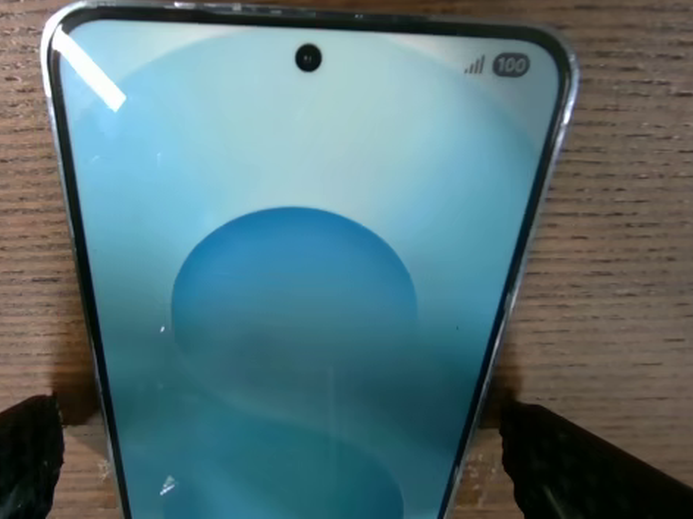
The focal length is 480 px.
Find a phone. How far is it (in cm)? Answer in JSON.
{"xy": [307, 151], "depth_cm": 7.3}
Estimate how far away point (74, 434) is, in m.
0.10
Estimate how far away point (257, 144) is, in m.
0.07
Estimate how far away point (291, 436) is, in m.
0.10
